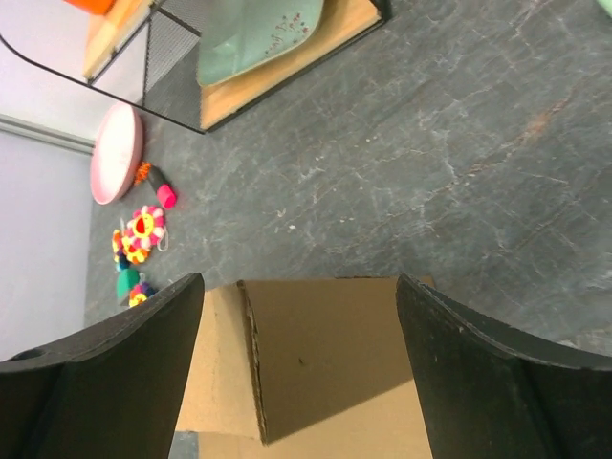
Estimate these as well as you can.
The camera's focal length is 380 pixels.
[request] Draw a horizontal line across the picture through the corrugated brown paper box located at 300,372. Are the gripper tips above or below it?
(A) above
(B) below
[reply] (A) above
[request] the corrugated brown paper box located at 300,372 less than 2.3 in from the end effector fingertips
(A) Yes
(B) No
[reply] (A) Yes
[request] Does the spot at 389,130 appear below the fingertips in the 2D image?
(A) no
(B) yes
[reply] (A) no
